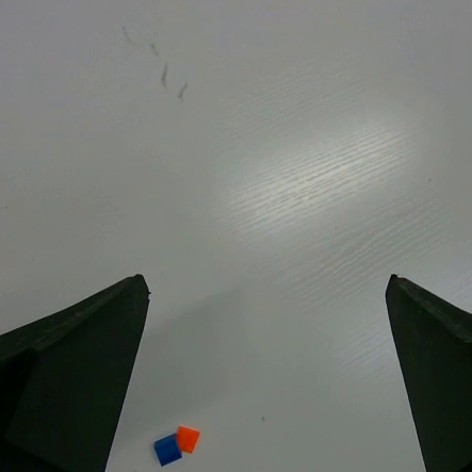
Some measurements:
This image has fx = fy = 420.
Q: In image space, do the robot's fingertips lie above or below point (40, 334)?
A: Above
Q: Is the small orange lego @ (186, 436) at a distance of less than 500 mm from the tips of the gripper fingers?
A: Yes
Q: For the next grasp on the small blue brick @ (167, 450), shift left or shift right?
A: left
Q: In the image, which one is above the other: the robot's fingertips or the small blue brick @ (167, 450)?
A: The robot's fingertips
